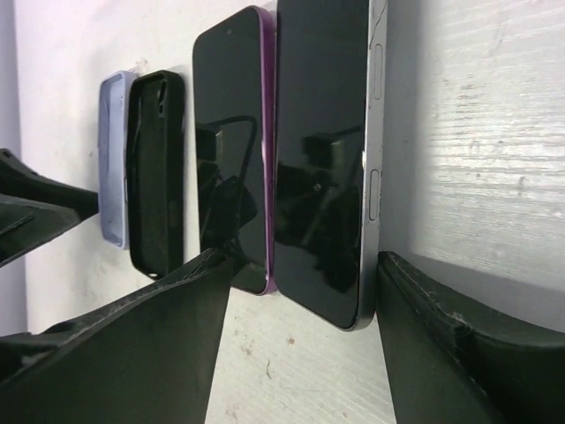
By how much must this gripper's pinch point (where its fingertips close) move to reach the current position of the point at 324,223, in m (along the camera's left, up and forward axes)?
(-0.010, 0.013, 0.007)

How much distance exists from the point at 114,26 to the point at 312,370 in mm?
348

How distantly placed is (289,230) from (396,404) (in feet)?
0.282

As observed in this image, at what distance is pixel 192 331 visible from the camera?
0.345 feet

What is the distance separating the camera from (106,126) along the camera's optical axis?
0.380 meters

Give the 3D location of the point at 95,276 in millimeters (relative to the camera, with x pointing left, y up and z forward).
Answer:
(208, -73, 441)

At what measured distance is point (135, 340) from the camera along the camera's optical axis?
0.072m

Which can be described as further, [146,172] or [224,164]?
[146,172]

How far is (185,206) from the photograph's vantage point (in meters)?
0.272

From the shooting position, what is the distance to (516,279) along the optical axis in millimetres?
114

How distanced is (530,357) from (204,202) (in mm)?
207

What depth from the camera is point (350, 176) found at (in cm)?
14.4

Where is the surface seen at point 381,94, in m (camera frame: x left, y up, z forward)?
(-0.036, 0.043, 0.138)

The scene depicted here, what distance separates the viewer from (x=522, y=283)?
0.113 meters

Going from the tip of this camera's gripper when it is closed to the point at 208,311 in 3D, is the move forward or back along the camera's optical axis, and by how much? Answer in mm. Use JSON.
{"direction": "back", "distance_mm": 27}

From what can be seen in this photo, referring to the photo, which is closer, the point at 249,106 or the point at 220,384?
the point at 249,106

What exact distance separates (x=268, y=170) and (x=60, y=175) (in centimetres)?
46.4

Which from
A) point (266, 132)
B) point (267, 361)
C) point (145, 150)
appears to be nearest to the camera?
point (266, 132)

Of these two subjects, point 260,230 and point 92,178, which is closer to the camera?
point 260,230

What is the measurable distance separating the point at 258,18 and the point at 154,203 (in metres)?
0.172

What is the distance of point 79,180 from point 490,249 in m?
0.470

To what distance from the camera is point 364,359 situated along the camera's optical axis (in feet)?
0.529

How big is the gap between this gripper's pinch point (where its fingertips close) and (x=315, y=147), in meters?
0.046

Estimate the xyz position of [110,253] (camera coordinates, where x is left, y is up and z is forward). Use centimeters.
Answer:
(17.3, -4.2, 39.9)

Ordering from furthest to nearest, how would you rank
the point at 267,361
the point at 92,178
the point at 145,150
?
1. the point at 92,178
2. the point at 145,150
3. the point at 267,361

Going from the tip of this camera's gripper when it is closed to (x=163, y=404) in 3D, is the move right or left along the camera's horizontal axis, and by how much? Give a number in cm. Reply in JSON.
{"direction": "left", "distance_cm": 3.3}

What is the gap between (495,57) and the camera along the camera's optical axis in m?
0.116
